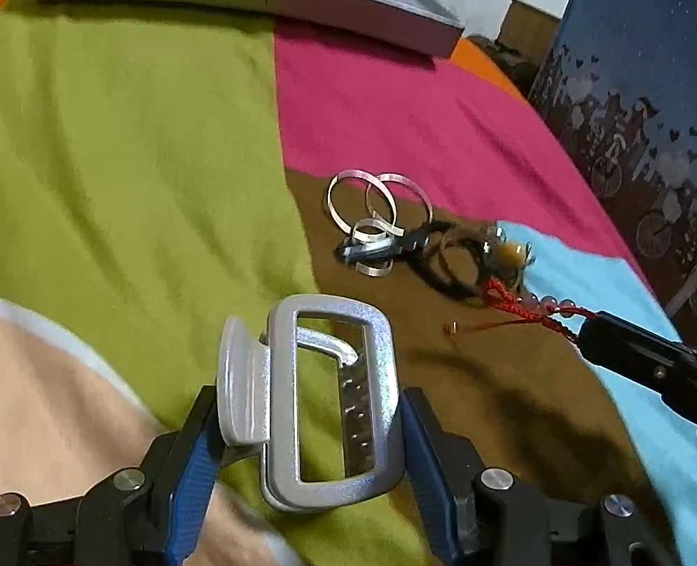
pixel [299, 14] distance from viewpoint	0.27 m
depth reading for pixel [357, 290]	0.21 m
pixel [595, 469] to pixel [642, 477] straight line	0.04 m
